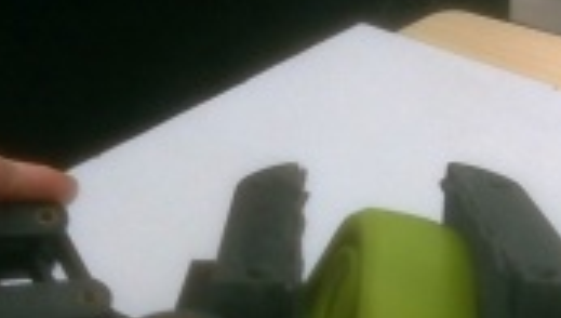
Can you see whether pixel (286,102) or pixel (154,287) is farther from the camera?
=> Pixel (286,102).
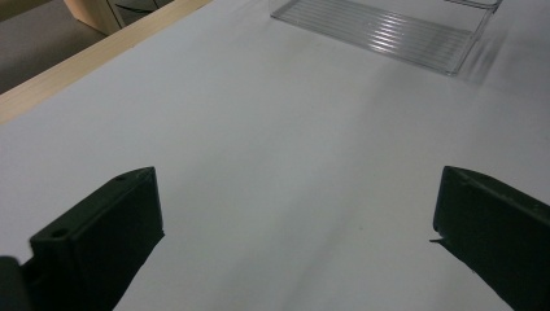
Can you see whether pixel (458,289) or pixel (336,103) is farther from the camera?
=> Pixel (336,103).
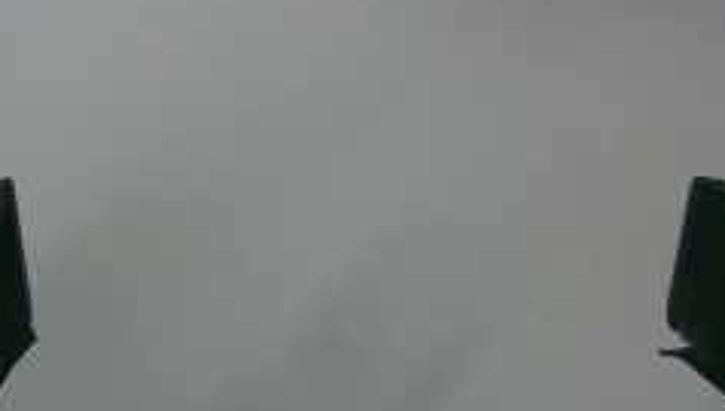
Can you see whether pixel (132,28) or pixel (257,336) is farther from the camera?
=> Pixel (132,28).
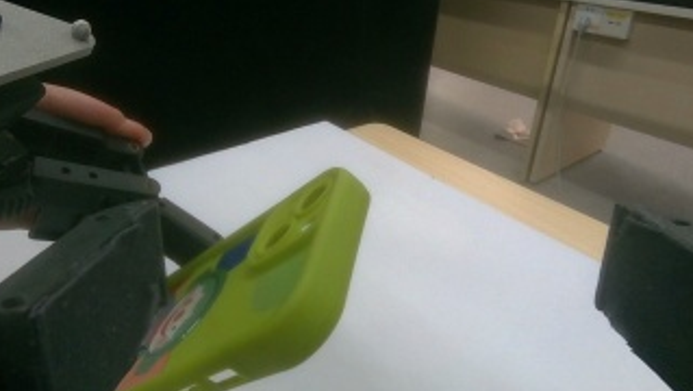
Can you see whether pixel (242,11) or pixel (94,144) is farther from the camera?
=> Pixel (242,11).
